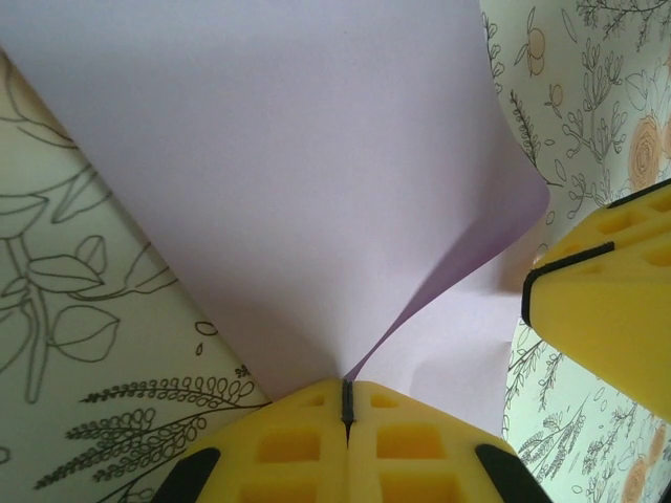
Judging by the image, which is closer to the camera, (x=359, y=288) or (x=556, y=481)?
(x=359, y=288)

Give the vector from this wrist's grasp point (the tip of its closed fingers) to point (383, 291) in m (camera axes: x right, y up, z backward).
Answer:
(0.009, 0.025, -0.004)

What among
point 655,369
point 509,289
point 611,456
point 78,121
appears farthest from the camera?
point 611,456

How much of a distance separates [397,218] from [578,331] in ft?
0.16

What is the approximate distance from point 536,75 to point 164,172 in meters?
0.12

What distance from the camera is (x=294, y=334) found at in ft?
0.28

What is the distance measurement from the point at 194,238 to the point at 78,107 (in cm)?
2.6

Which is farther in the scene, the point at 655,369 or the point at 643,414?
the point at 643,414

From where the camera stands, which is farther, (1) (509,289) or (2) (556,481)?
(2) (556,481)

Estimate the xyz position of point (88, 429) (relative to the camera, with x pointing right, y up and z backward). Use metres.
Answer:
(-0.040, -0.029, -0.065)

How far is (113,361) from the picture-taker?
0.07m

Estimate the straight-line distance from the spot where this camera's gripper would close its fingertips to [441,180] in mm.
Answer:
60

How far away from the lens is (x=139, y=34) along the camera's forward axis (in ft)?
0.20

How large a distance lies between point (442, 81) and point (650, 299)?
2.63 inches

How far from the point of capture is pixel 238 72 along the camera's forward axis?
7.2cm

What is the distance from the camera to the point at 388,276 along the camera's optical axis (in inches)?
3.88

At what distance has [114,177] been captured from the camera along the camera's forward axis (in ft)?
0.21

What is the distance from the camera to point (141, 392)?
2.73 inches

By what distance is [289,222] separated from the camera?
0.266 ft

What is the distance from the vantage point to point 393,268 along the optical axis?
9.9 cm

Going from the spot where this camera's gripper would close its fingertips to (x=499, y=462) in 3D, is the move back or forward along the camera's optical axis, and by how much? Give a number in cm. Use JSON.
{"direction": "back", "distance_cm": 3.4}

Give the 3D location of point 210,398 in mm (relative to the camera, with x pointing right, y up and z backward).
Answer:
(-24, -28, -77)

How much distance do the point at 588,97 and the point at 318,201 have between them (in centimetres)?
12.7

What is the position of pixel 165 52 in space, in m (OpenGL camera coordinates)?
(-0.028, 0.032, -0.064)

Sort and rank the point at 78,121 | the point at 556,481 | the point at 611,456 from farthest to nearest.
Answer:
the point at 611,456 > the point at 556,481 > the point at 78,121

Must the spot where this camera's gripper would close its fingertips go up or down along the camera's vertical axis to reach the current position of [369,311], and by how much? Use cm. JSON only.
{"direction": "up", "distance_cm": 2.0}
